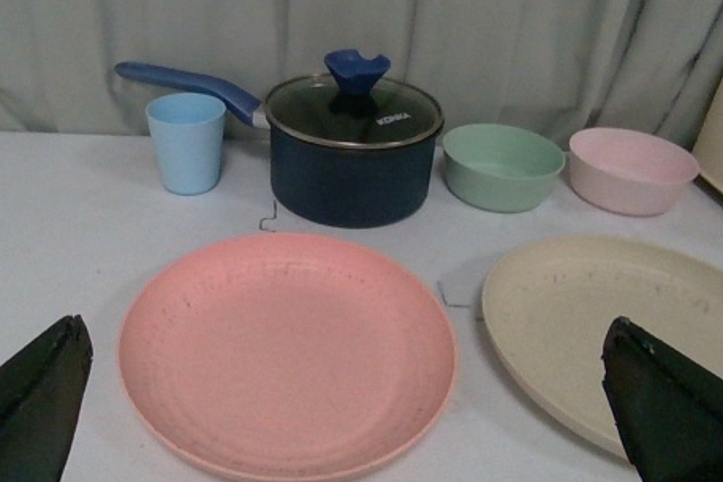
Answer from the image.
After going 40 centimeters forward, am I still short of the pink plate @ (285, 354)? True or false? false
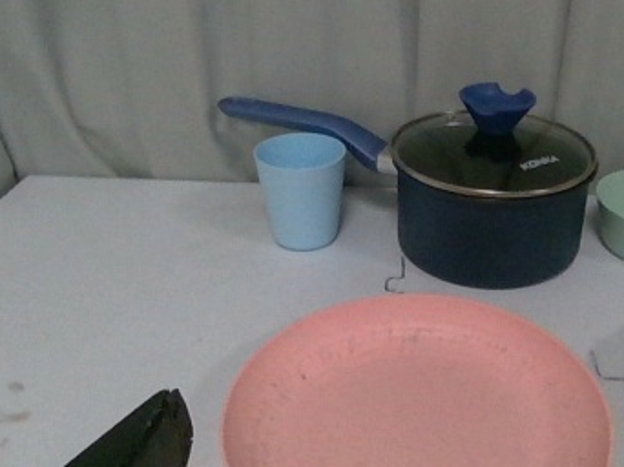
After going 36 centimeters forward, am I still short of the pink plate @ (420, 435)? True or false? false
